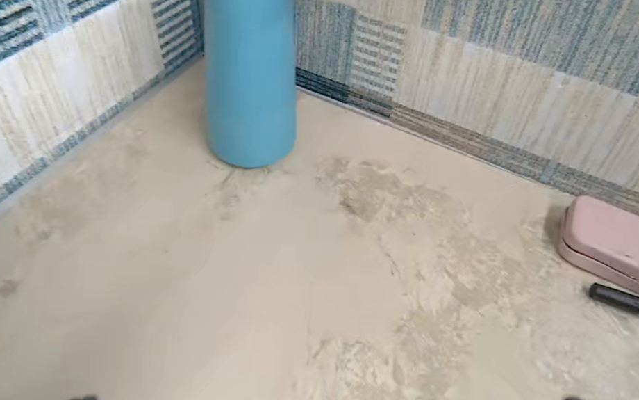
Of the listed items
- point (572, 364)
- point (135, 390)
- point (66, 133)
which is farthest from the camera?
point (66, 133)

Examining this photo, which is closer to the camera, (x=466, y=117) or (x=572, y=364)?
(x=572, y=364)

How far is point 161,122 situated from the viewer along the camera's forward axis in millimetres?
556

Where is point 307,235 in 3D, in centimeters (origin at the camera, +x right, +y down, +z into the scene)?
(-1.3, 3.1, 46.4)

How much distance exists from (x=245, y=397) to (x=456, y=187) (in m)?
0.303

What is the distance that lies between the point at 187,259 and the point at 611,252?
1.292ft

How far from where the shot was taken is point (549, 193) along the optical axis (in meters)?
0.527

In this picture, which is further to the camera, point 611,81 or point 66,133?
point 66,133

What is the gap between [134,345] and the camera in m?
0.382

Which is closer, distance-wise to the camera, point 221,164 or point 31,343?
point 31,343

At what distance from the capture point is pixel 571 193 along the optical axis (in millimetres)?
595

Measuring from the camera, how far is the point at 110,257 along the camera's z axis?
433 mm

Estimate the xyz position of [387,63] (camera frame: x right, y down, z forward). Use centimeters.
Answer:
(8.8, -17.0, 60.5)

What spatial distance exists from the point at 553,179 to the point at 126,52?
0.560 m

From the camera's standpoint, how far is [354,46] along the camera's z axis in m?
0.613

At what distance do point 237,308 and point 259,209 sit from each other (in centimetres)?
10.6

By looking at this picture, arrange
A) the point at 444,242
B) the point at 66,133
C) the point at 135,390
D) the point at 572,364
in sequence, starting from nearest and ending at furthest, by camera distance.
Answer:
1. the point at 135,390
2. the point at 572,364
3. the point at 444,242
4. the point at 66,133

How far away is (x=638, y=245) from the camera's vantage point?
1.458 feet

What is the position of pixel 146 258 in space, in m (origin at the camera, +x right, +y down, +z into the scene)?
(-0.158, 0.048, 0.434)

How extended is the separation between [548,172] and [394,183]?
0.223 metres

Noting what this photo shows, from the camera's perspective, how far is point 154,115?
1.845ft

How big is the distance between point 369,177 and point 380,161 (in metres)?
0.029

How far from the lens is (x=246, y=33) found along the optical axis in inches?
15.92
